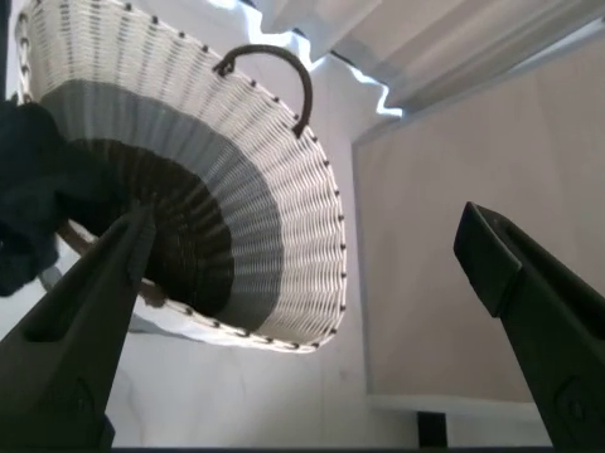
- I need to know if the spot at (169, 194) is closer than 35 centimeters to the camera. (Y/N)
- N
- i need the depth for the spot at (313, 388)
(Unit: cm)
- 102.6 centimeters.
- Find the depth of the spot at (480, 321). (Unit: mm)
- Around 974 millimeters.
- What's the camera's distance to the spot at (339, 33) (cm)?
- I'd estimate 122.7 centimeters.
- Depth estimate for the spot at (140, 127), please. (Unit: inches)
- I'd say 26.7 inches.
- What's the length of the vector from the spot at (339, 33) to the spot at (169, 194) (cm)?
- About 75.8 centimeters, straight-line.
